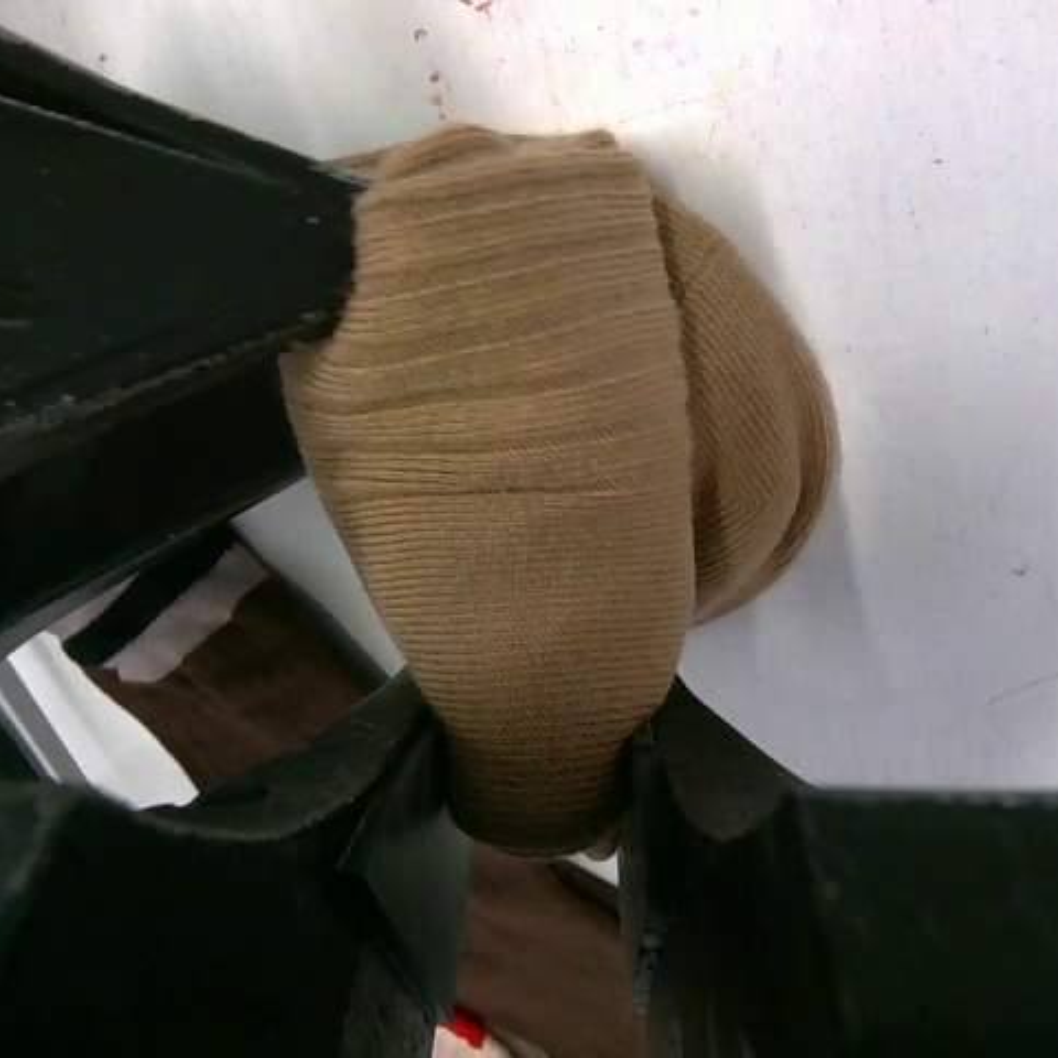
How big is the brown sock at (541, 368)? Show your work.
Actual size ≈ 6.8 cm
Opposite edges: (441, 133), (671, 674)
Size in pixels = √((671 − 441)² + (674 − 133)²) = 588 px
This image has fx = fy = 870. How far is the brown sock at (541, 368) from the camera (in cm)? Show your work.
Distance = focal length × actual size ÷ size in pixels = 870 × 6.8 ÷ 588 = 10.1 cm
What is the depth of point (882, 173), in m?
0.10
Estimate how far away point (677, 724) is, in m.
0.10
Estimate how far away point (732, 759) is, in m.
0.09
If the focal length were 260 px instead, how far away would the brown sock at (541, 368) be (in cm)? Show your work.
Distance = focal length × actual size ÷ size in pixels = 260 × 6.8 ÷ 588 = 3.0 cm
